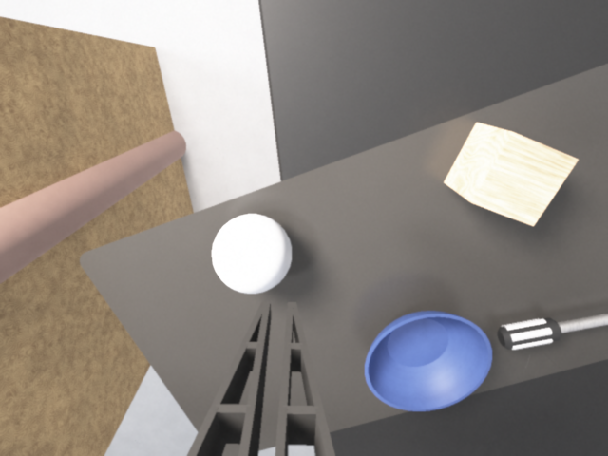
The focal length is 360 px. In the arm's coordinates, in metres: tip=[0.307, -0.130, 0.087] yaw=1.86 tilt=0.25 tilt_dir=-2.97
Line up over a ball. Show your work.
Ball: pixel (252, 254)
Spot straight below the gripper: (289, 189)
Gap right in the picture ≈ -0.023 m
Gap up in the picture ≈ -0.027 m
Picture right, in the arm's axes = (cos(yaw), sin(yaw)) = (cos(1.86), sin(1.86)) = (-0.285, 0.958)
Picture up, in the arm's axes = (-sin(yaw), cos(yaw)) = (-0.958, -0.285)
Move = gap right × picture right + gap up × picture up = -0.023 × (-0.285, 0.958) + (-0.027) × (-0.958, -0.285) = (0.032, -0.014) m
Target = tip + move = (0.307, -0.130) + (0.032, -0.014) = (0.339, -0.144) m
Length of the move = √(0.032² + (-0.014)²) = 0.035 m
Lined up before the move (within 0.02 m)? 0.035 ≥ 0.02, so no
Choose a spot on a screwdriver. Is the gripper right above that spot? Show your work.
Screwdriver: pixel (543, 331)
Spot straight below the gripper: (289, 189)
Gap right in the picture ≈ 0.215 m
Gap up in the picture ≈ -0.117 m
Picture right, in the arm's axes = (cos(yaw), sin(yaw)) = (cos(1.86), sin(1.86)) = (-0.285, 0.958)
Picture up, in the arm's axes = (-sin(yaw), cos(yaw)) = (-0.958, -0.285)
Move = gap right × picture right + gap up × picture up = 0.215 × (-0.285, 0.958) + (-0.117) × (-0.958, -0.285) = (0.051, 0.239) m
Target = tip + move = (0.307, -0.130) + (0.051, 0.239) = (0.358, 0.109) m
Length of the move = √(0.051² + 0.239²) = 0.244 m
Lined up (within 0.02 m)? 0.244 ≥ 0.02, so no
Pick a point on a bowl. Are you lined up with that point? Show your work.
Bowl: pixel (427, 361)
Spot straight below the gripper: (289, 189)
Gap right in the picture ≈ 0.128 m
Gap up in the picture ≈ -0.164 m
Picture right, in the arm's axes = (cos(yaw), sin(yaw)) = (cos(1.86), sin(1.86)) = (-0.285, 0.958)
Picture up, in the arm's axes = (-sin(yaw), cos(yaw)) = (-0.958, -0.285)
Move = gap right × picture right + gap up × picture up = 0.128 × (-0.285, 0.958) + (-0.164) × (-0.958, -0.285) = (0.121, 0.169) m
Target = tip + move = (0.307, -0.130) + (0.121, 0.169) = (0.428, 0.039) m
Length of the move = √(0.121² + 0.169²) = 0.208 m
Lined up (within 0.02 m)? 0.208 ≥ 0.02, so no
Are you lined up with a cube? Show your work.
Cube: pixel (508, 173)
Spot straight below the gripper: (289, 189)
Gap right in the picture ≈ 0.136 m
Gap up in the picture ≈ 0.025 m
Picture right, in the arm's axes = (cos(yaw), sin(yaw)) = (cos(1.86), sin(1.86)) = (-0.285, 0.958)
Picture up, in the arm's axes = (-sin(yaw), cos(yaw)) = (-0.958, -0.285)
Move = gap right × picture right + gap up × picture up = 0.136 × (-0.285, 0.958) + 0.025 × (-0.958, -0.285) = (-0.063, 0.123) m
Target = tip + move = (0.307, -0.130) + (-0.063, 0.123) = (0.244, -0.007) m
Length of the move = √((-0.063)² + 0.123²) = 0.138 m
Lined up (within 0.02 m)? 0.138 ≥ 0.02, so no
